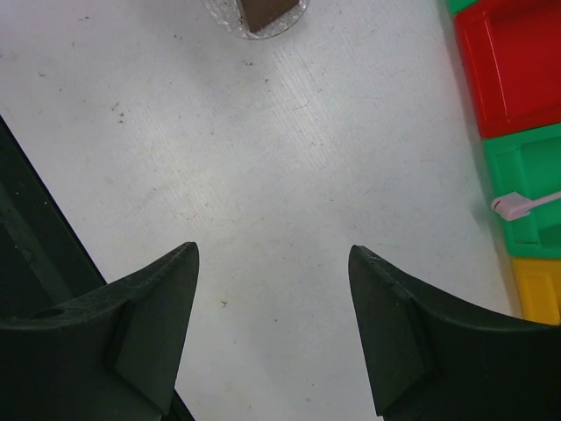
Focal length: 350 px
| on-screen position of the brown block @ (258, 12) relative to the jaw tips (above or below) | above |
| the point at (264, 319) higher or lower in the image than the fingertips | lower |
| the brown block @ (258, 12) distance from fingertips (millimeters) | 262 |
